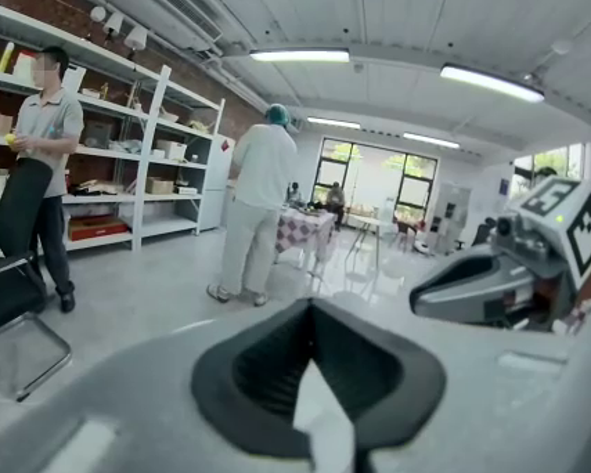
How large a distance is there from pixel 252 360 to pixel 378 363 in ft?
0.146

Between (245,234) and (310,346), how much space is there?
5.310 feet

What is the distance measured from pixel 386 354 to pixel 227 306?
2082 mm

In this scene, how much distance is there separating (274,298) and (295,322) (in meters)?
2.069

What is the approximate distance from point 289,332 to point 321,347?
0.020m

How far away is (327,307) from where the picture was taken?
101 millimetres

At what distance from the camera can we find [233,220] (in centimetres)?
164.6

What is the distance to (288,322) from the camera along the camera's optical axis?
0.094 metres

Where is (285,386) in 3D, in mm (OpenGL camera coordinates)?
(-5, -71, -91)

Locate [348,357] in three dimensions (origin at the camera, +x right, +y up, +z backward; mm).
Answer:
(21, -51, -83)

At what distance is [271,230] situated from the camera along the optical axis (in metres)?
1.760

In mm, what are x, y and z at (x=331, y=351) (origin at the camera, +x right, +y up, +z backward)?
(16, -54, -93)

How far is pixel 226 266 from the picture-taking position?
5.833 ft

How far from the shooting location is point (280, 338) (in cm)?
8.9

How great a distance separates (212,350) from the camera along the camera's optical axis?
2.67 inches

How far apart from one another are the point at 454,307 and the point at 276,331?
0.508 feet

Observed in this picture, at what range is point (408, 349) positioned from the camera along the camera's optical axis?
62mm

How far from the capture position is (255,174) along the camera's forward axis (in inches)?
59.93
